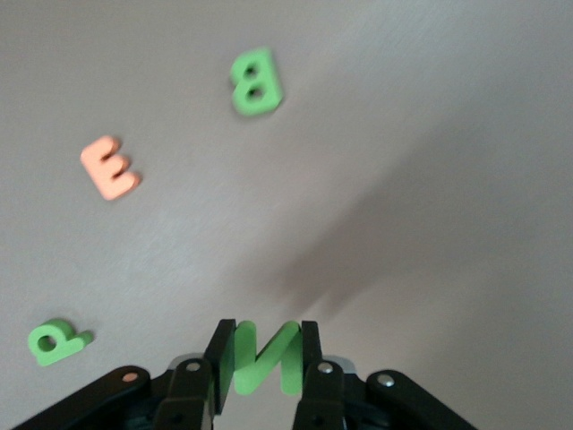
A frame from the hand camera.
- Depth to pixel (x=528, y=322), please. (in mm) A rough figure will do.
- Around 211 mm.
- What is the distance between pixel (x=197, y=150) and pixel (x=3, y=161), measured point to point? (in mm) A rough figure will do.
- Looks like 116 mm.
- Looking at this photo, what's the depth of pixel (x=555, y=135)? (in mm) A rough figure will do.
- It's about 198 mm away.
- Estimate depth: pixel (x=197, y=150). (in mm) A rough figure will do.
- Its depth is about 201 mm.
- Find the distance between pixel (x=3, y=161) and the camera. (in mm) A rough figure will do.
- It's roughly 204 mm from the lens.
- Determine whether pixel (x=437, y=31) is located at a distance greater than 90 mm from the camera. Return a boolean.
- True
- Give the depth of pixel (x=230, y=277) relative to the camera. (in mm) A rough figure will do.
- 210 mm from the camera.
